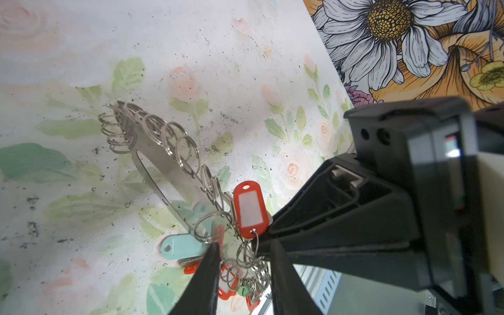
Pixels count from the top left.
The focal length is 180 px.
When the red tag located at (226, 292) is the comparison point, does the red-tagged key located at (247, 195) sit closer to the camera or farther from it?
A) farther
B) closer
B)
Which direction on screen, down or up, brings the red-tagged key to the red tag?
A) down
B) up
A)
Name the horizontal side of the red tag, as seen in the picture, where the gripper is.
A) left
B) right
B)
